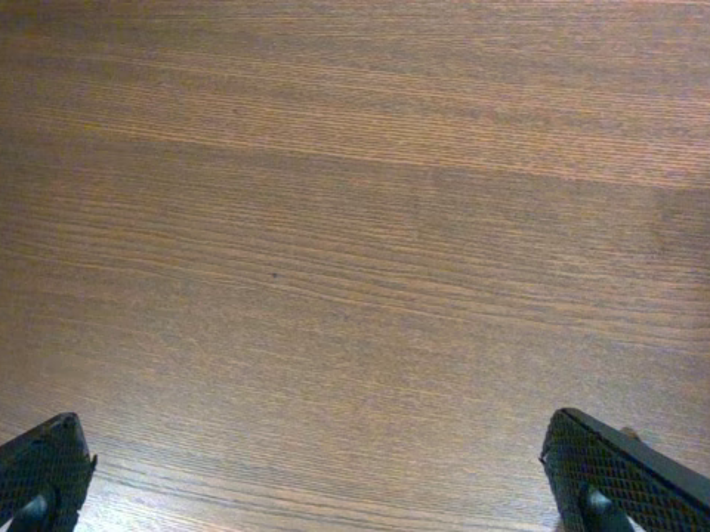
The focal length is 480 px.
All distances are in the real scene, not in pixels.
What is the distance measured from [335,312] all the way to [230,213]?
0.359ft

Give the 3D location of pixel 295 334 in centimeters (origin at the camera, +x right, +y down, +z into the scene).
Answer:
(-4.4, 5.0, 35.0)

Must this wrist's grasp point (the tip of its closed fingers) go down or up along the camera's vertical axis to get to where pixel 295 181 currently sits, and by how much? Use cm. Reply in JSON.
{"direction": "up", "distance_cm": 9.7}

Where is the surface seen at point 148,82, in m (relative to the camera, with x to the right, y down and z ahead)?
(-0.165, -0.148, 0.373)

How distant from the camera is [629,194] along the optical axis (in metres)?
0.333

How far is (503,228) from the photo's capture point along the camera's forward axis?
340 millimetres

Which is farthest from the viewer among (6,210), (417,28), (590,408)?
(6,210)

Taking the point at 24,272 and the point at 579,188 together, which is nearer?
the point at 579,188

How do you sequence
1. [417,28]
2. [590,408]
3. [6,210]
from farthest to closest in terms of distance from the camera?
1. [6,210]
2. [417,28]
3. [590,408]

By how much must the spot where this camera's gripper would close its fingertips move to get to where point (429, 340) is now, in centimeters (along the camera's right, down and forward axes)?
(5.9, 1.8, 24.5)

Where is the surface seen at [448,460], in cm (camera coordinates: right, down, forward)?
(6.4, 13.4, 33.4)

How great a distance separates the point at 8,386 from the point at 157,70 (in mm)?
285

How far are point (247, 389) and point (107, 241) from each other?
0.163 metres

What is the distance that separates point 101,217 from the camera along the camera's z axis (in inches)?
14.59

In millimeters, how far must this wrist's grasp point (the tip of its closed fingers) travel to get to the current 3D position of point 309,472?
275

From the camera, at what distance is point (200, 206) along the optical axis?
1.190ft

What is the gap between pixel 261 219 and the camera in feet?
1.171

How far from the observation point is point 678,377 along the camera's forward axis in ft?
1.059

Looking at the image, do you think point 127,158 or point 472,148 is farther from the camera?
point 127,158

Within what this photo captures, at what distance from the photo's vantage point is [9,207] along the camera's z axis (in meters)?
0.379

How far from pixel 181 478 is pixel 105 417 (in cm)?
7.7

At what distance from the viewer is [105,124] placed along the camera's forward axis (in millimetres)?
374

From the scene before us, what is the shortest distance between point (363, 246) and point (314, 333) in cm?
7.2

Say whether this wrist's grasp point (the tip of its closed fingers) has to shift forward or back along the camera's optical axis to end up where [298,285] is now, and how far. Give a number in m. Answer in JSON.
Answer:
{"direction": "forward", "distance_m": 0.257}

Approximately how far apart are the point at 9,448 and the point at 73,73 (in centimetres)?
40.4

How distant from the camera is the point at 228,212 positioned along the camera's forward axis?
0.360m
